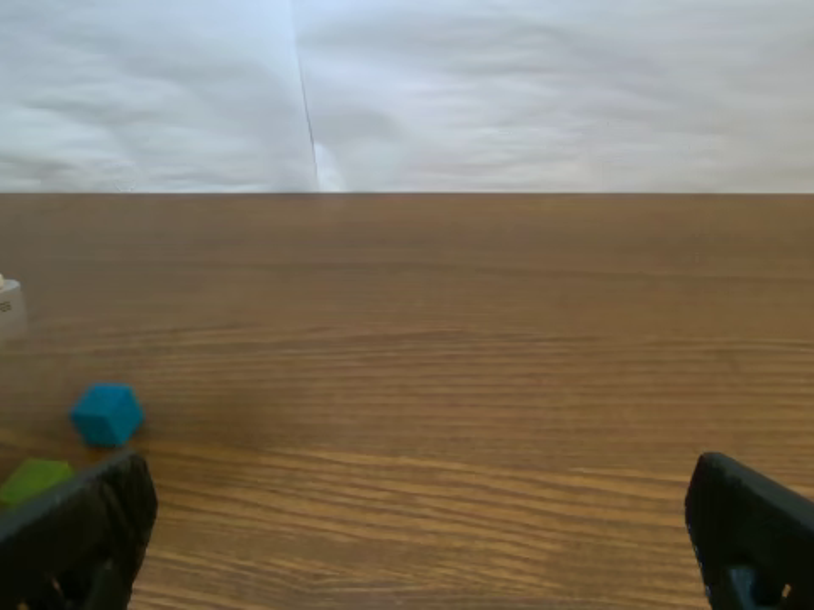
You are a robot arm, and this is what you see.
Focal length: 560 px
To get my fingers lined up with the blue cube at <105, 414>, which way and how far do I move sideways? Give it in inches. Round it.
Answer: left by 8
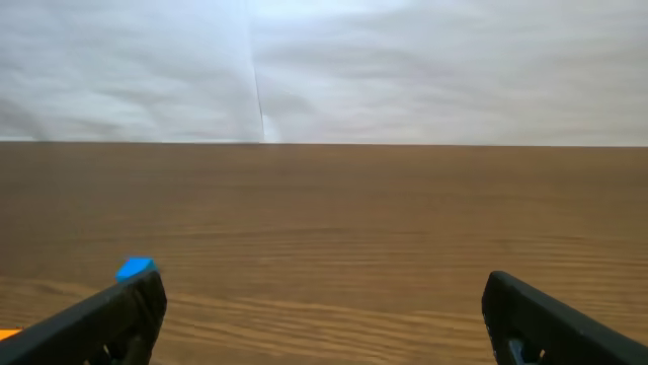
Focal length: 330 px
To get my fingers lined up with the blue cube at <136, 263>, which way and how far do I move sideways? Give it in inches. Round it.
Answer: left by 8
